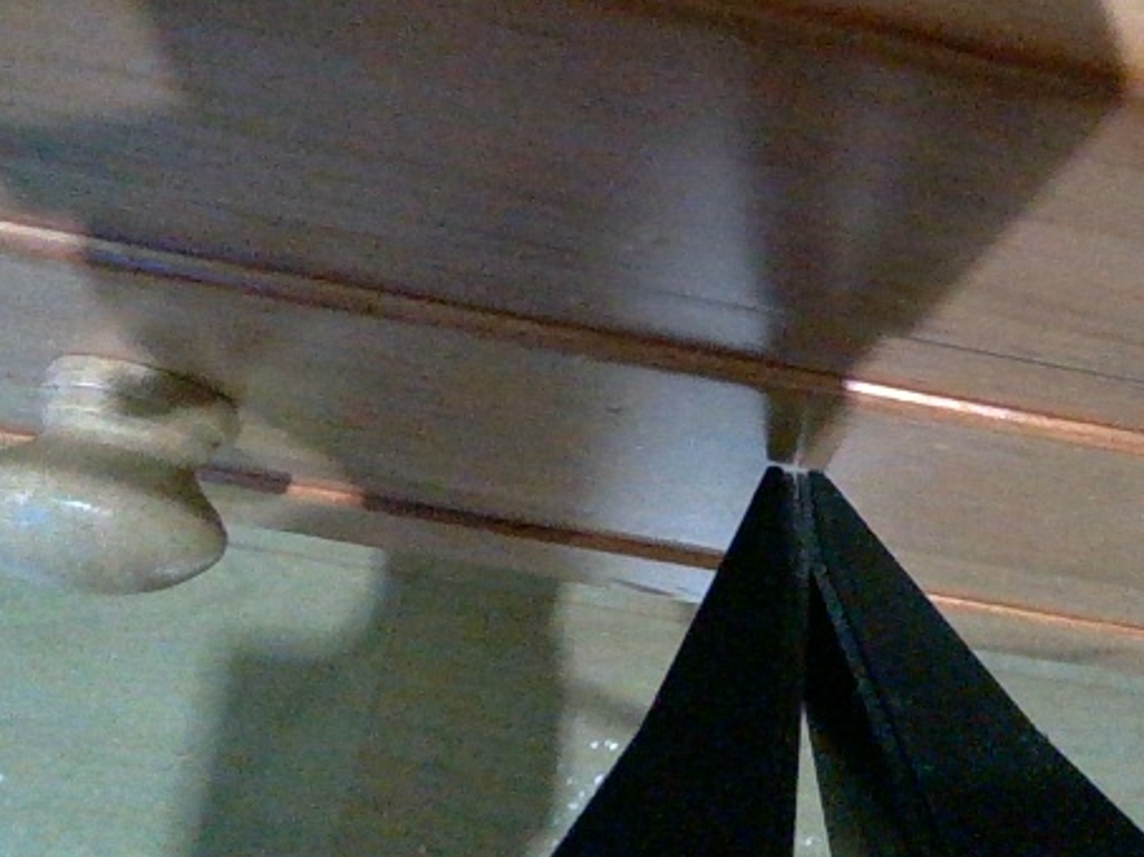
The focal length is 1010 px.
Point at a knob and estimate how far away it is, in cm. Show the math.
Location: (89, 475)
Edge pixels: (76, 587), (114, 358)
Apparent span = √((114 − 76)² + (587 − 358)²) = 232 px
Actual span ≈ 2.3 cm
Depth = focal length × actual span ÷ apparent span = 1010 × 2.3 ÷ 232 = 10.0 cm
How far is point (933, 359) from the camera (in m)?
0.082
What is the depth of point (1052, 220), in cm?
6.1
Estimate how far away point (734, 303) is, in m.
0.078
